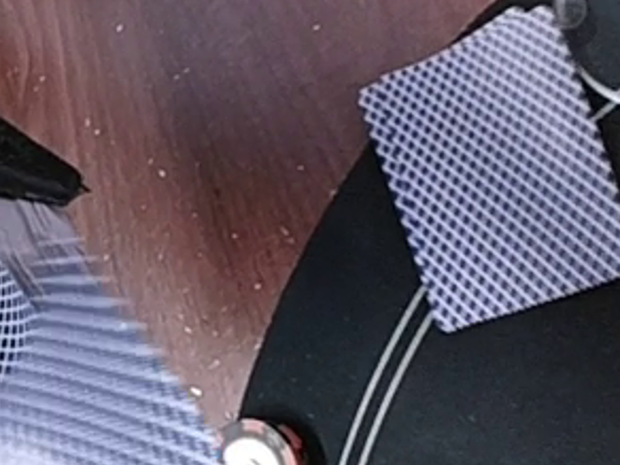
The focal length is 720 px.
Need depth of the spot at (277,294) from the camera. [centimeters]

25.2 centimeters.

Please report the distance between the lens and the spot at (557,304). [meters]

0.195 meters.

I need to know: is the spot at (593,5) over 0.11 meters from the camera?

Yes.

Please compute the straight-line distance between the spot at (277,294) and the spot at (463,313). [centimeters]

7.2 centimeters.

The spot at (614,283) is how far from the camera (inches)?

7.3 inches.

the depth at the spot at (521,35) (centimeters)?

21.0 centimeters.

